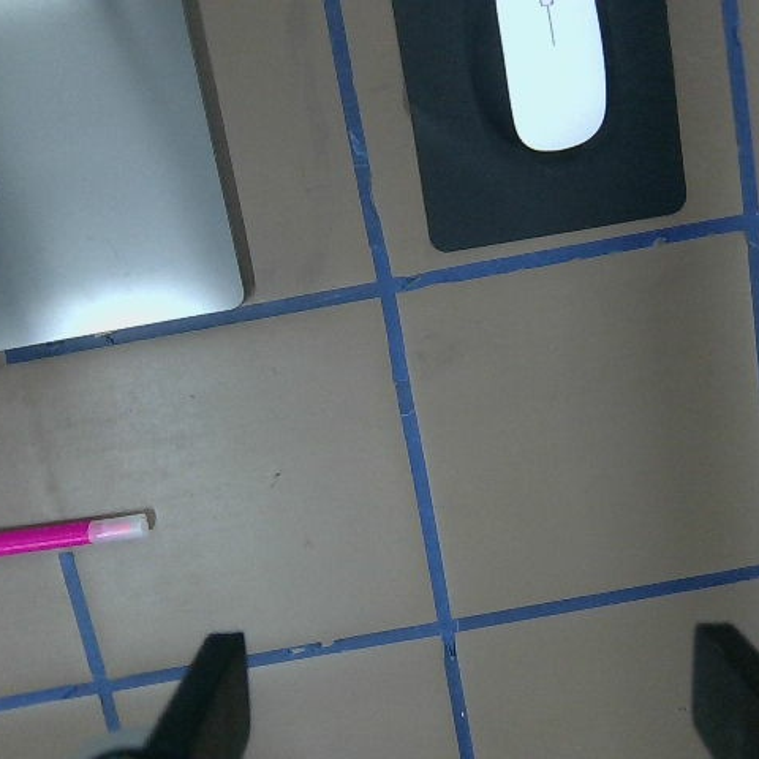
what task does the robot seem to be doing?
it's not clear, but the open gripper is over a taped grid with a few objects on it, so it may be about to pick up or move something.
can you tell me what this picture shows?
it's a view looking down at a greyish-tan surface marked with a blue tape grid, with a white mouse on a black pad, a flat silver object, a pink pen-like item and two dark gripper fingers at the bottom.
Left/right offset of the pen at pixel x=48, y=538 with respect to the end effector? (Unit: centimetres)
left: 25.6
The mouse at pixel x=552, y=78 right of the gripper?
yes
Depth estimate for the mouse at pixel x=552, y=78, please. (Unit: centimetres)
44.5
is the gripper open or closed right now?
it's open, with a wide gap between the two dark fingers.
